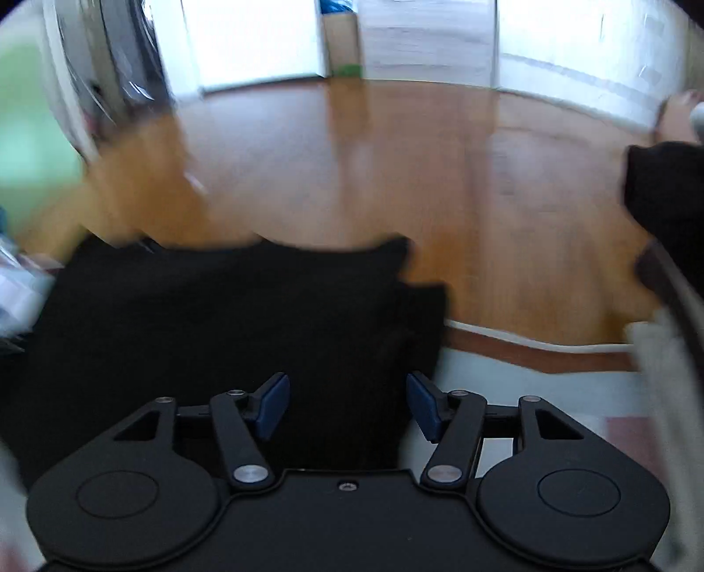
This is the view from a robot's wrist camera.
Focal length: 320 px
[request] Tell me: the spot at column 572, row 70 or the spot at column 444, row 458, which is nearer the camera?
[reply] The spot at column 444, row 458
[request] Give the 3D distance separating the spot at column 572, row 70 and the spot at column 522, row 390. A rough figure will do.
[reply] 1259mm
[request] Find the distance between the spot at column 146, row 194 and the camera. A rough figure will do.
[reply] 432mm
